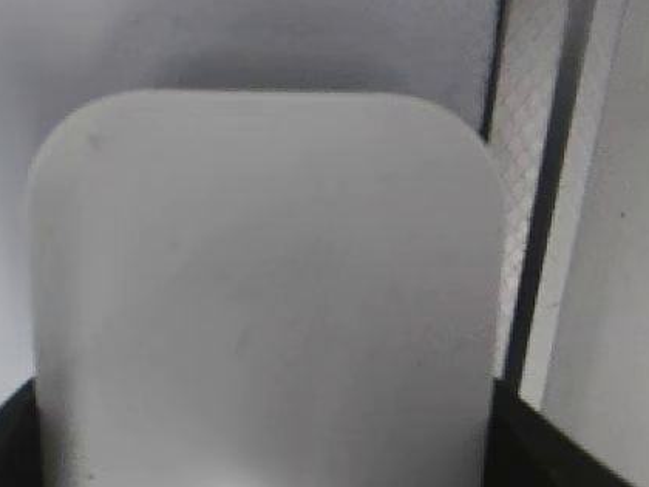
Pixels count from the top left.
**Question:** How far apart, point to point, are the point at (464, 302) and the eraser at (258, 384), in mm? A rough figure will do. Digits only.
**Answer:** 28

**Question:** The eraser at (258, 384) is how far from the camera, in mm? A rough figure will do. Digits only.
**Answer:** 97

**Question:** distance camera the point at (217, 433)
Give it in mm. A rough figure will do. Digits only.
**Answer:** 97

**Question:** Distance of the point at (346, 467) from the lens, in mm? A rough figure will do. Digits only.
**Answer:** 100

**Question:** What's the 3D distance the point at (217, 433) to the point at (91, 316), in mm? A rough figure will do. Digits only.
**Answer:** 22

